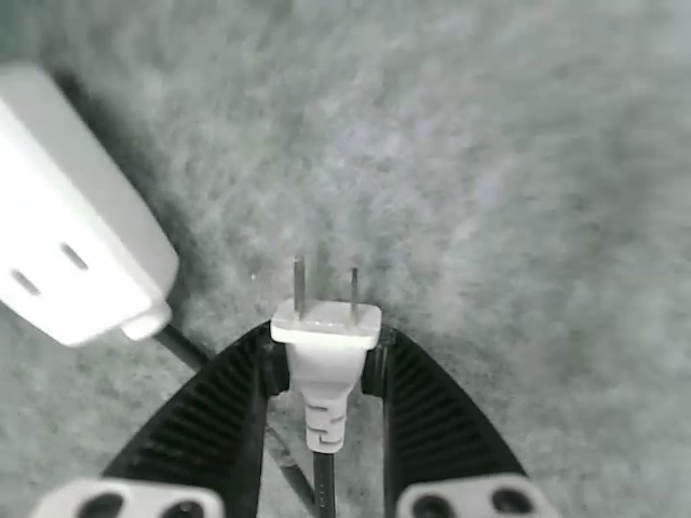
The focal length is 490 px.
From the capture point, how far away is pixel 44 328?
0.349ft

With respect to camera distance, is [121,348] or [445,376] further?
[121,348]

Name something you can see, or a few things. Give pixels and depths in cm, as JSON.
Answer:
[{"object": "outlet socket", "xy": [68, 246], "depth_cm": 9.8}, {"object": "gripped two-prong plug", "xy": [325, 325], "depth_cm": 11.3}]

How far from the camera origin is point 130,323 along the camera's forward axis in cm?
11.5

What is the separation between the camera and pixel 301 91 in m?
0.106

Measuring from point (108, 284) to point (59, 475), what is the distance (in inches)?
3.45

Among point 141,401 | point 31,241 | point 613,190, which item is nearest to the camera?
point 31,241

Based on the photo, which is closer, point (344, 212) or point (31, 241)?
point (31, 241)

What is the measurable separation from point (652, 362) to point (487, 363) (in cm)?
4.7

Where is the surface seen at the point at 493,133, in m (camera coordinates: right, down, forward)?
(0.035, -0.027, 0.111)

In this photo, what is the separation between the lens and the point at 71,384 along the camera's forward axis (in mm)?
137

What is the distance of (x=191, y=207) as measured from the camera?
116 mm

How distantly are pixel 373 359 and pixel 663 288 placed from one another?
0.262 feet

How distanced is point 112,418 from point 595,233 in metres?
0.141

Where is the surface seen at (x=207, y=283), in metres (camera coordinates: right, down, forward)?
(-0.034, 0.008, 0.125)

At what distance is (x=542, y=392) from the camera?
14.3 centimetres

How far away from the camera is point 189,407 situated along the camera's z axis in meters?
0.094

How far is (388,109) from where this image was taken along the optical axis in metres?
0.108
